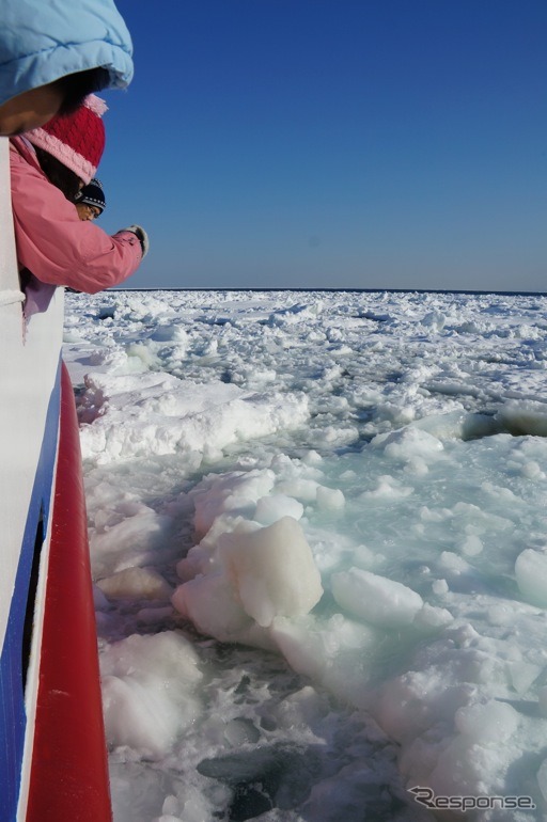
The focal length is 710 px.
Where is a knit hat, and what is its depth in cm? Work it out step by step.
Location: (75, 138)
Opposite edges: (57, 158), (105, 103)
Apparent size = sqrt((105 - 57)^2 + (158 - 103)^2) = 73 px
True size: about 22.0 cm
Distance from the camera = focal length * true size / apparent size = 710 * 22.0 / 73 = 214.0 cm
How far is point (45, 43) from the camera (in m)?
1.165
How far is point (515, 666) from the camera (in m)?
2.155
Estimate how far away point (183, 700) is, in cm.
222.5
